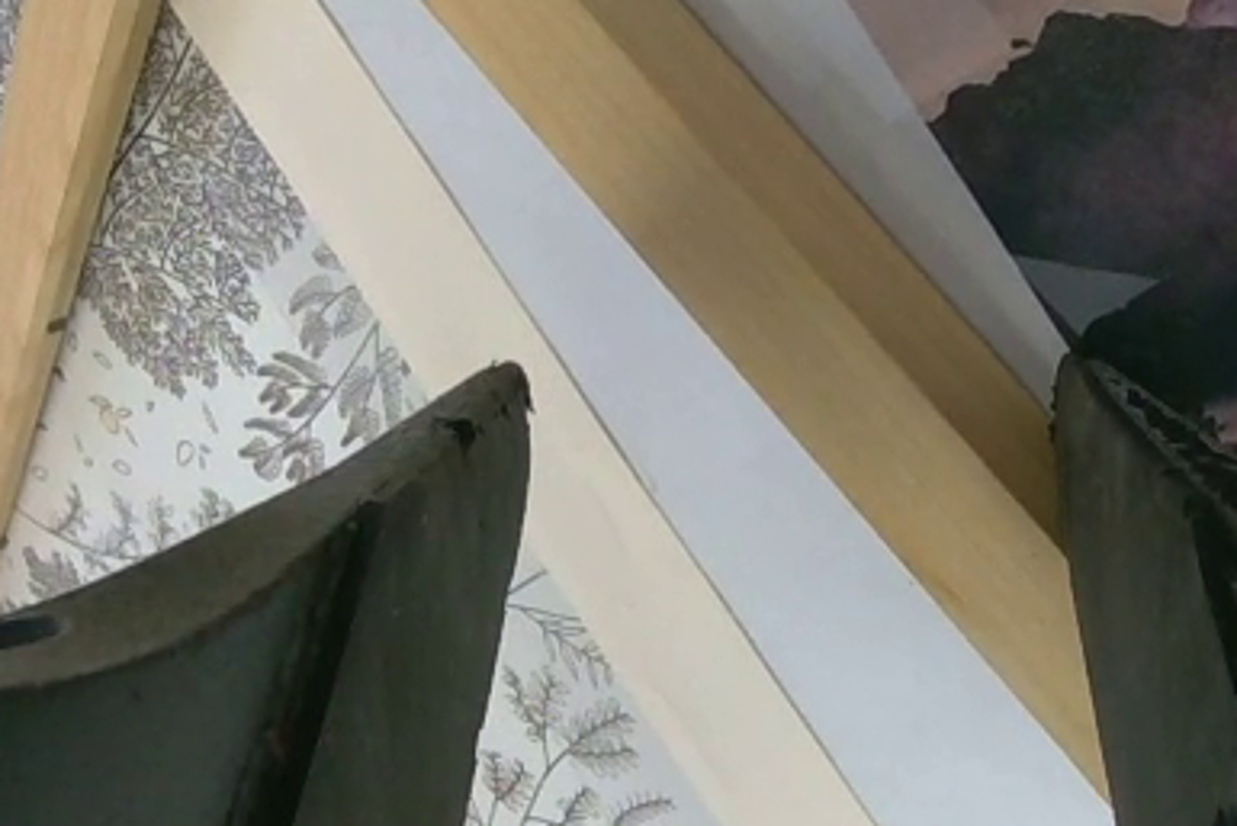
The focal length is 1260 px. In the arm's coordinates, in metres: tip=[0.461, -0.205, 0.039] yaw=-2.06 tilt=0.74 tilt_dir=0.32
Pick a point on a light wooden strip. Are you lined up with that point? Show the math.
Light wooden strip: at (820, 310)
Where the gripper would land if lowered vertically: (827, 373)
Error right in the picture ~ -0.001 m
Error up in the picture ~ 0.008 m
Picture right, in the arm's axes = (cos(yaw), sin(yaw)) = (cos(-2.06), sin(-2.06)) = (-0.470, -0.883)
Picture up, in the arm's axes = (-sin(yaw), cos(yaw)) = (0.883, -0.470)
Move = error right * picture right + error up * picture up = -0.001 * (-0.470, -0.883) + 0.008 * (0.883, -0.470) = (0.008, -0.003) m
New position = tip + move = (0.461, -0.205) + (0.008, -0.003) = (0.469, -0.208) m
Length of the move = sqrt(0.008**2 + (-0.003)**2) = 0.009 m
Lined up (within 0.02 m)? 0.009 < 0.02, so yes
